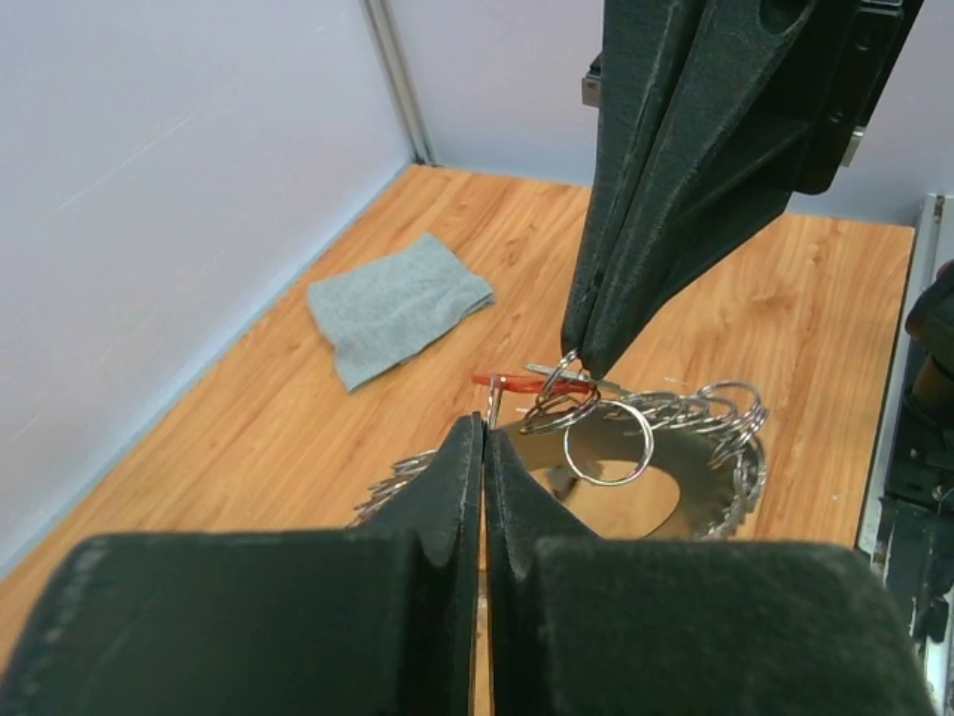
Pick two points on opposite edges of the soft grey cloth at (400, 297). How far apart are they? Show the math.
Physical size ≈ 19.3 cm
Opposite edges: (328, 339), (463, 262)
Apparent size = √((463 - 328)² + (339 - 262)²) = 155 px
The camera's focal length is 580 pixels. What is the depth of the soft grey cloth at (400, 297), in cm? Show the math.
Depth = focal length · physical size / apparent size = 580 · 19.3 / 155 = 72.2 cm
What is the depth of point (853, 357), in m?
0.55
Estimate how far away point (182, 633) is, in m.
0.03
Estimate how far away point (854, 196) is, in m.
0.71
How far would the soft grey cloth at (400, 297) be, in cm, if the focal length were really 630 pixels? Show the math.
Depth = focal length · physical size / apparent size = 630 · 19.3 / 155 = 78.4 cm
